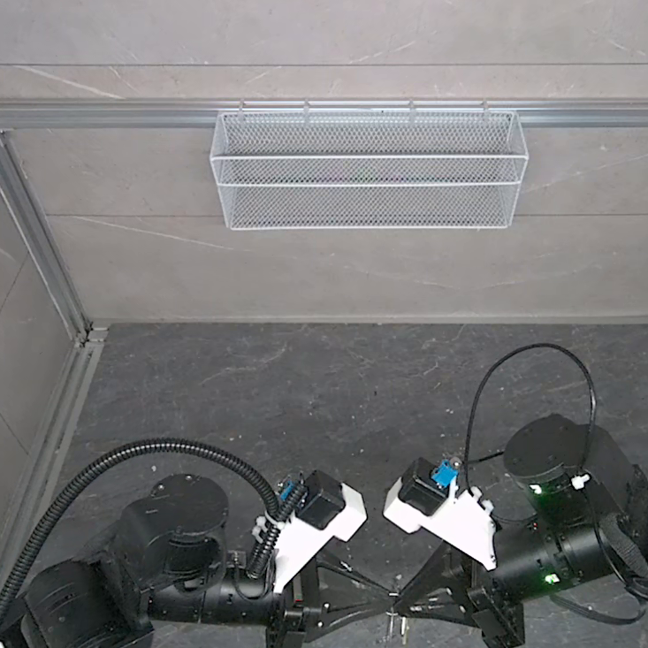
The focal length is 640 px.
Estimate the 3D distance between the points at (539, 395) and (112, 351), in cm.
77.7
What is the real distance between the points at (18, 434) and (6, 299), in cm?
22.1
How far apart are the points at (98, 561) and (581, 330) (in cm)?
98.9
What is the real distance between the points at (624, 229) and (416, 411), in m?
0.474
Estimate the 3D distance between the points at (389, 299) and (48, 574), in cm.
86.4
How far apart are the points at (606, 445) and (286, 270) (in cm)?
84.5
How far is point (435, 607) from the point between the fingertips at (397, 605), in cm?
3.4
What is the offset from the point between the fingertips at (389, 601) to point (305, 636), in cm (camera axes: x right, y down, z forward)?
-6.9, 2.1, -2.3
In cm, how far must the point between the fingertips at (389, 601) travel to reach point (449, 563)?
7.8
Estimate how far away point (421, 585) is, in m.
0.520
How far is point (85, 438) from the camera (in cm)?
107.0
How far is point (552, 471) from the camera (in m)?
0.418
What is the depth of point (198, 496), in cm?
45.6
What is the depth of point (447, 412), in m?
1.100
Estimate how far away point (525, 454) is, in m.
0.444
